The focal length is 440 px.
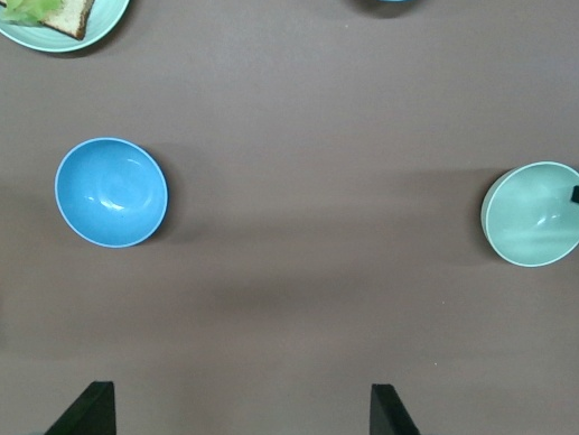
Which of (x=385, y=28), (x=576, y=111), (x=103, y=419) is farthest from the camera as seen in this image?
(x=576, y=111)

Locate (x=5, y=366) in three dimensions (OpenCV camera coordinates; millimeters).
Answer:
(-421, 220, 615)

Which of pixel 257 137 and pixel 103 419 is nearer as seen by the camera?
pixel 103 419

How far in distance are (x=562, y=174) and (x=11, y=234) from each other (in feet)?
2.406

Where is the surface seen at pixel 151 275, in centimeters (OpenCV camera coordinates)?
(-19.3, 8.1, 59.9)

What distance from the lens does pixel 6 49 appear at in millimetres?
524

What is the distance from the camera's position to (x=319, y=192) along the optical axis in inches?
23.15

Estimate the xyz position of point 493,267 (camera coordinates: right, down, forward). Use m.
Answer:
(0.292, 0.072, 0.630)

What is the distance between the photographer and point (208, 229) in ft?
1.935

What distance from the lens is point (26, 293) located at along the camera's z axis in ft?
1.946

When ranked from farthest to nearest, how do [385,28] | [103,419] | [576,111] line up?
[576,111] > [385,28] > [103,419]

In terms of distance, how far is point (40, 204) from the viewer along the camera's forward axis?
0.568 metres

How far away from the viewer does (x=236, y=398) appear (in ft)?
2.130

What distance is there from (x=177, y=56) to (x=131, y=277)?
302mm

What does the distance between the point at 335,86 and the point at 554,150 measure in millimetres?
312

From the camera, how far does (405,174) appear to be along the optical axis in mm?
591

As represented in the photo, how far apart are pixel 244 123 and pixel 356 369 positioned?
393 mm

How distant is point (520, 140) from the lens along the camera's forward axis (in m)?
0.592

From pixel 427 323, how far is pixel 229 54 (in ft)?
1.523

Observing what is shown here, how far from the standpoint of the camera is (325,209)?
1.948ft

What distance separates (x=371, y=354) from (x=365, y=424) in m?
0.122

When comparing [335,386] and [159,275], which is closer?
[159,275]
